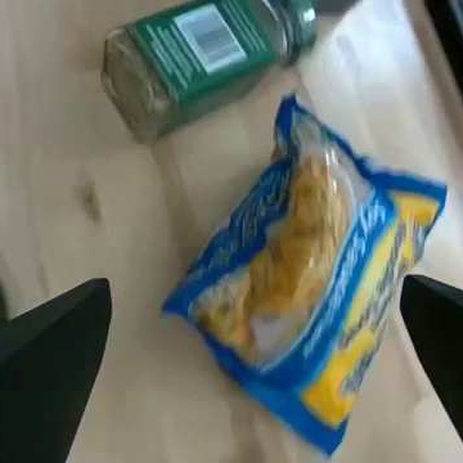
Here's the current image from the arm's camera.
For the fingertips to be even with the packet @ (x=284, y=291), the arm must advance 0.053 m.
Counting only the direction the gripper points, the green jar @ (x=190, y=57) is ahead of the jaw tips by 0.103 m.
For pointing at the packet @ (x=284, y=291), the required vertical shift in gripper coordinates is down.
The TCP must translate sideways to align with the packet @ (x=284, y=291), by 0.013 m right.
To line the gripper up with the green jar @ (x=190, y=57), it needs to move 0.026 m left.
